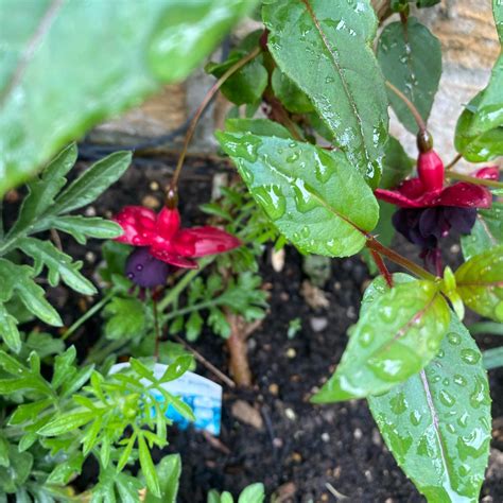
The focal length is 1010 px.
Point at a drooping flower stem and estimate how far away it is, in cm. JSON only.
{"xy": [203, 107], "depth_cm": 35.7}
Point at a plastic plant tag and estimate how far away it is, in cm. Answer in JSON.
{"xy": [190, 396], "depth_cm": 41.8}
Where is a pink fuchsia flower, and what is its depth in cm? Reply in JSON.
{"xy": [171, 236], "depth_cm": 37.2}
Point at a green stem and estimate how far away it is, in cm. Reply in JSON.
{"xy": [399, 259], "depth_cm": 30.1}
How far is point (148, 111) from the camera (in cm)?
52.9
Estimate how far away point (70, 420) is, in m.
0.348
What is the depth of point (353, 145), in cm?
30.4
